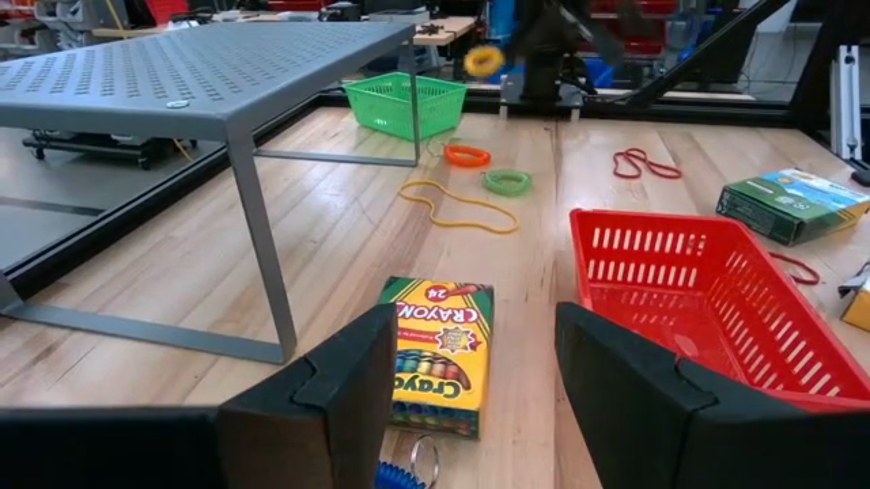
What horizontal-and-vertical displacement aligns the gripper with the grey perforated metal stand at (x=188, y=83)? 15 cm to the left / 6 cm up
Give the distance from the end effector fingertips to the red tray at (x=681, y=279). roughly 26 cm
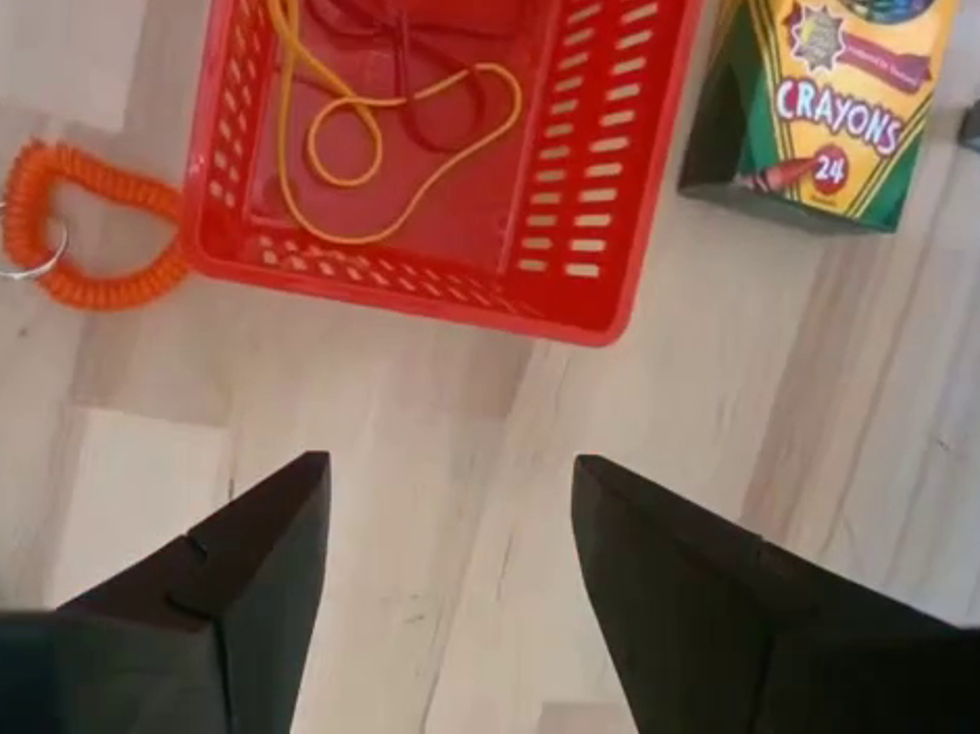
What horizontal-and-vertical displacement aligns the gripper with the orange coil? 10 cm to the left / 4 cm up
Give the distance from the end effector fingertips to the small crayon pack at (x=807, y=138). roughly 19 cm
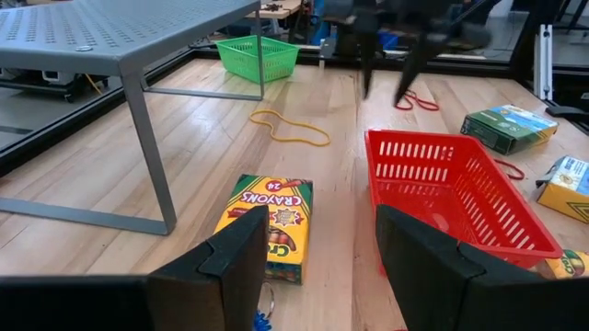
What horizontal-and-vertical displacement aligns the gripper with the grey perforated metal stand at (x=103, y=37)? 15 cm to the left / 7 cm up
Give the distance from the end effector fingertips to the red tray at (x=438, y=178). roughly 26 cm
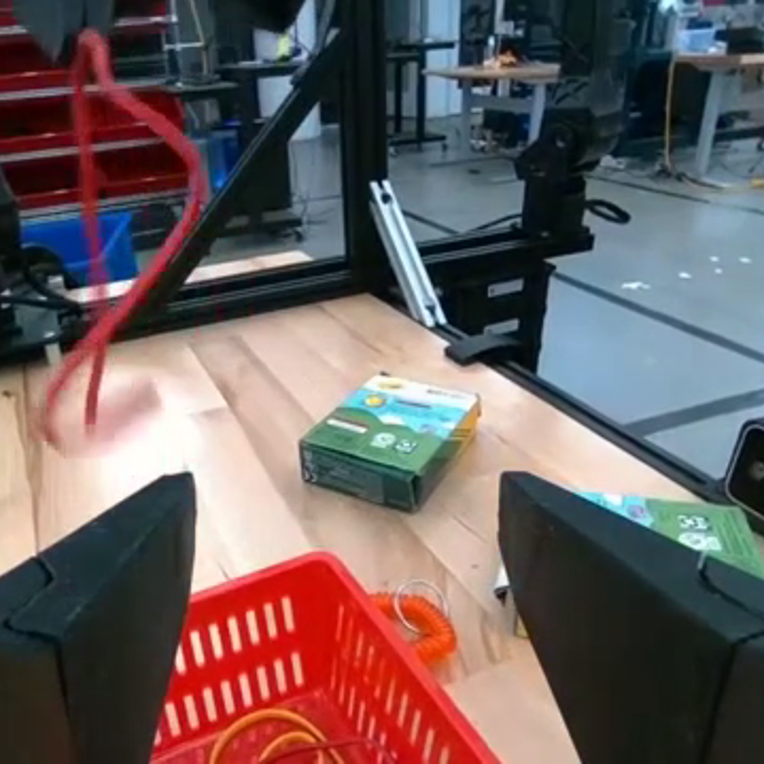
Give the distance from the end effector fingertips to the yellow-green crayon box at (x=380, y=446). roughly 27 cm
